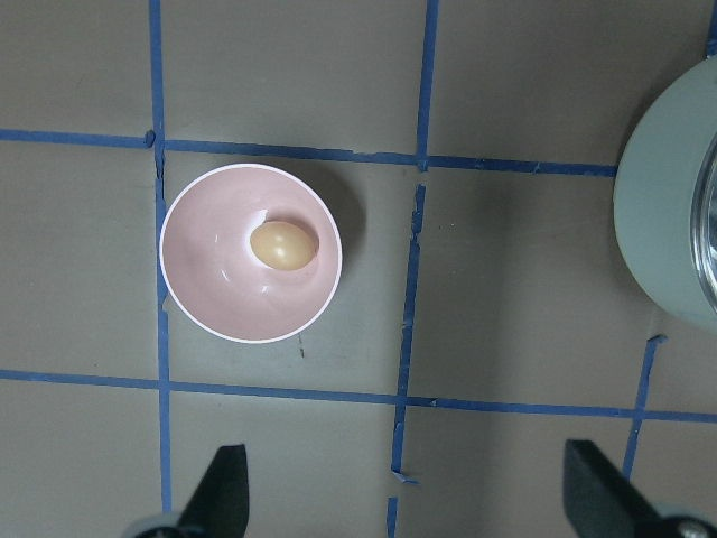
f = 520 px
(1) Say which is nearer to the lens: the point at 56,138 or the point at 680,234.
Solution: The point at 680,234
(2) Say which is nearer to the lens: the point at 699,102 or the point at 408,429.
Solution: The point at 699,102
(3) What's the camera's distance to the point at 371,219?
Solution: Roughly 0.485 m
